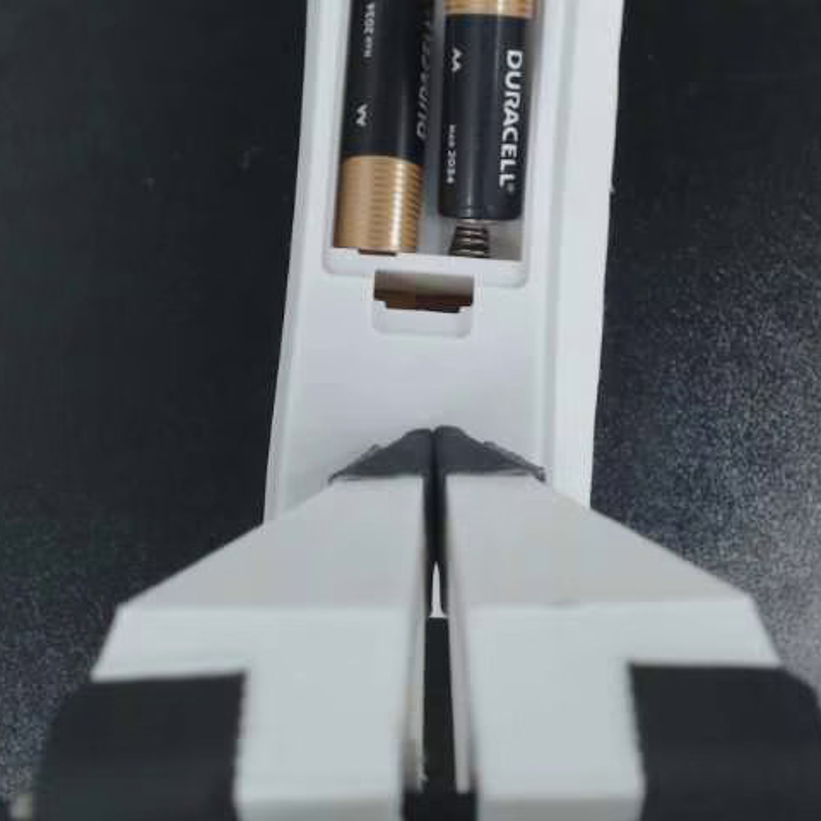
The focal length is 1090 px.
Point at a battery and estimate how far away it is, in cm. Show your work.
Position in the image: (387, 94)
Endpoints: (342, 122), (429, 128)
Span in the image = sqrt((429 - 342)^2 + (128 - 122)^2) = 87 px
True span: about 1.4 cm
Depth = focal length * true span / span in the image = 1090 * 1.4 / 87 = 17.5 cm
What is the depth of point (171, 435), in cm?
18.7
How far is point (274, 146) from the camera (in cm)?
19.0
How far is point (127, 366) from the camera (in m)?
0.187
